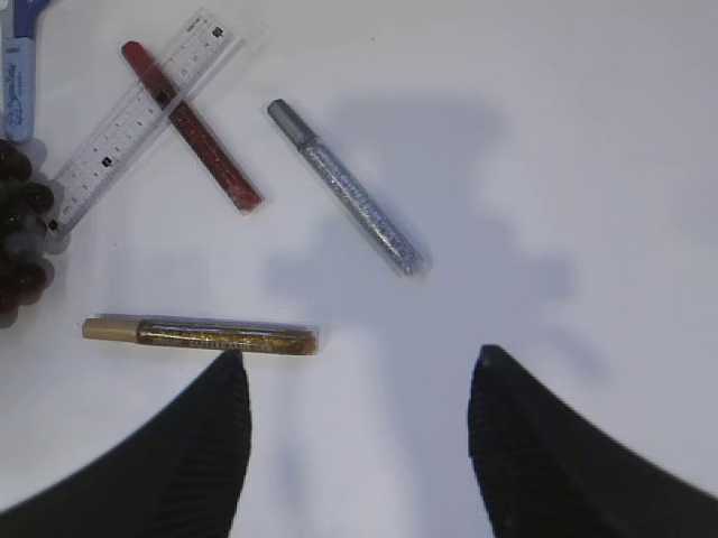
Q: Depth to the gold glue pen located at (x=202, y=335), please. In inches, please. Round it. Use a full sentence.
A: The z-distance from the camera to the gold glue pen located at (x=202, y=335) is 12 in.
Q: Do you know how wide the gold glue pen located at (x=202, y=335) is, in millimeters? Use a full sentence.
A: The estimated width of the gold glue pen located at (x=202, y=335) is 17 mm.
